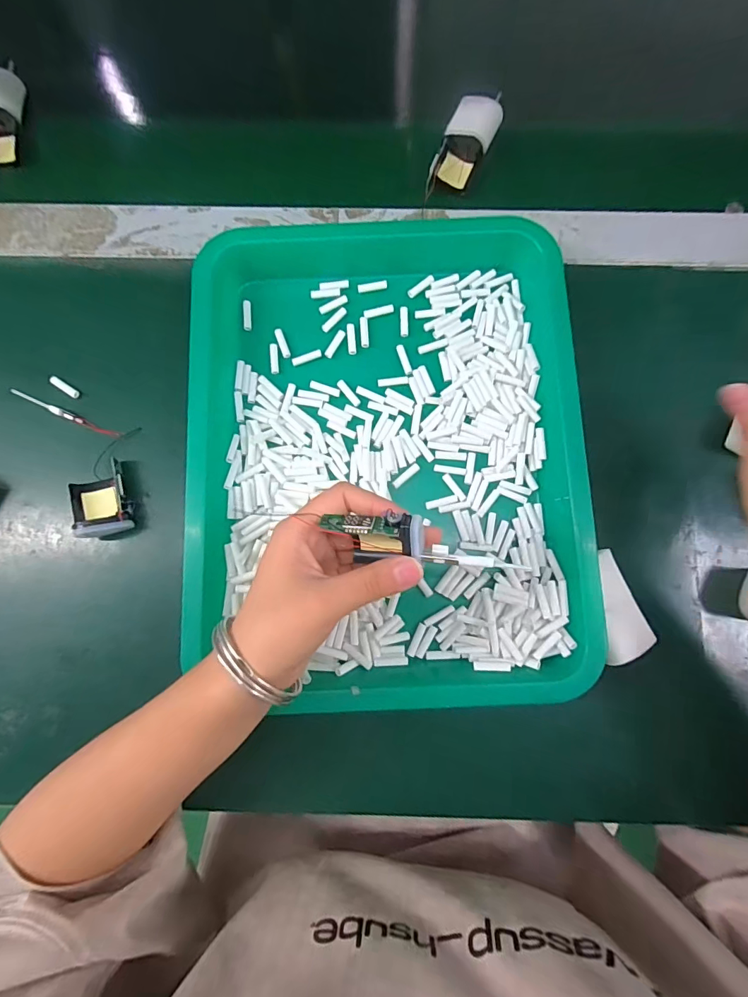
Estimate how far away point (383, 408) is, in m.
0.281
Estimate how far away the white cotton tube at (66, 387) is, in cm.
32.4
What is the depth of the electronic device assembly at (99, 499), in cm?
30.2
